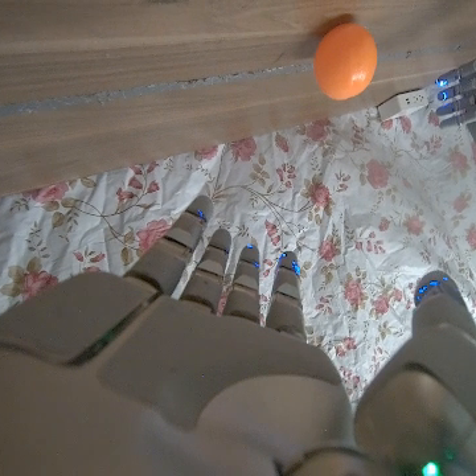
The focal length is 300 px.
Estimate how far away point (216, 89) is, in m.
0.380
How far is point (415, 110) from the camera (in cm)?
91.3
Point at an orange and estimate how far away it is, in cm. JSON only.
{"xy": [345, 53], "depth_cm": 33.0}
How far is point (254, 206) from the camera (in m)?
0.642
